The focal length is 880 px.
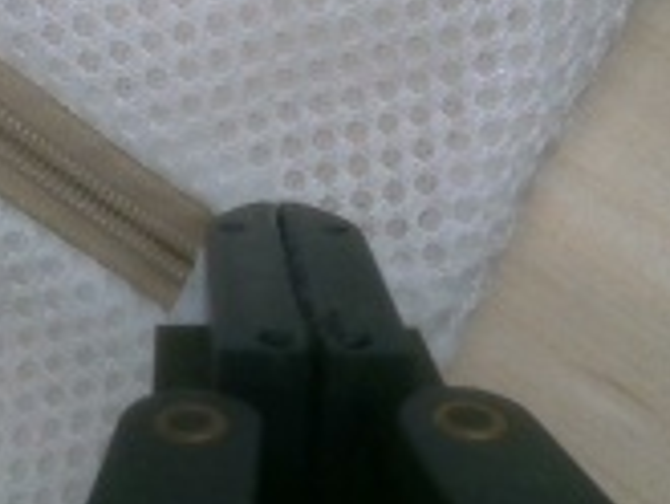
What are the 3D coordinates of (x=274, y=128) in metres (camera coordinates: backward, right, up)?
(-0.095, -0.007, 0.013)

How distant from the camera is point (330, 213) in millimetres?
92

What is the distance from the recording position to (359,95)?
95mm

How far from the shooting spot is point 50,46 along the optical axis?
0.304ft

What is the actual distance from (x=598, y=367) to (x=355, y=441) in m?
0.05

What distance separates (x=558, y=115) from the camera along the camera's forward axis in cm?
10.8

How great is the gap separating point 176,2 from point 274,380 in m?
0.04

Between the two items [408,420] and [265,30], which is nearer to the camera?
[408,420]

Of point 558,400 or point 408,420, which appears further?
point 558,400

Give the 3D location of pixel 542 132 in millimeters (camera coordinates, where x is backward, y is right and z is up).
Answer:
(-106, 23, 14)

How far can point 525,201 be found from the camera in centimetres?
10.4

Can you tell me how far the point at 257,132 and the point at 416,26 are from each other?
0.083ft

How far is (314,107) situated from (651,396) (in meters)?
0.05

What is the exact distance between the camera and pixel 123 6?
93 millimetres

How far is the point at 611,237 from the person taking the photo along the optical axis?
0.11m

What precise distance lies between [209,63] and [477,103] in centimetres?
2.9

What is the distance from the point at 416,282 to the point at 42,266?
40 millimetres

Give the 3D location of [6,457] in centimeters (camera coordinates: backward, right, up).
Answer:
(-9.0, -3.5, -2.2)

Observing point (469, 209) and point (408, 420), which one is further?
point (469, 209)

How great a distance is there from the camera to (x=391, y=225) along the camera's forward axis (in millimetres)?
95

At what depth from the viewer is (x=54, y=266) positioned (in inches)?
3.60
